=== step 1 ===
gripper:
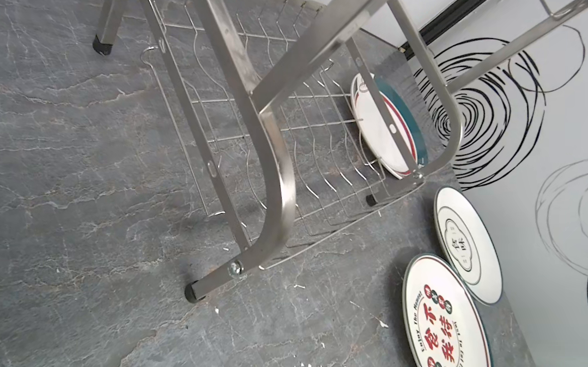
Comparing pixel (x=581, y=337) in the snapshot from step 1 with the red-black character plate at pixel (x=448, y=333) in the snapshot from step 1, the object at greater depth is pixel (x=581, y=337) in the snapshot from step 1.
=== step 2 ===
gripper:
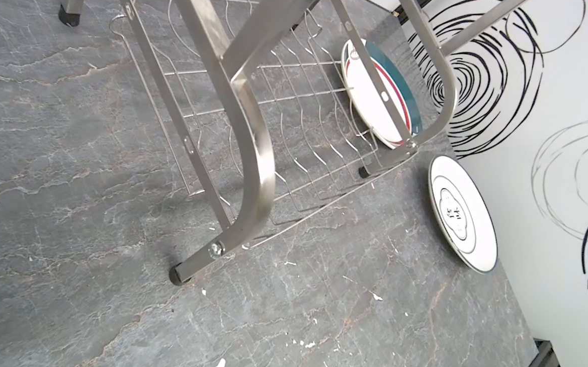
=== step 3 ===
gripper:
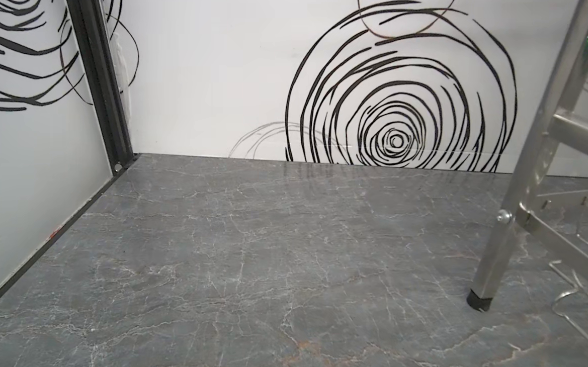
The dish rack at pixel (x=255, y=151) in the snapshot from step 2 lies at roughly 16.0 centimetres from the camera.
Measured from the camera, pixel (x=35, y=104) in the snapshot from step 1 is 24.2 centimetres away.
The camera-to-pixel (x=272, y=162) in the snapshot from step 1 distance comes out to 17.7 centimetres.
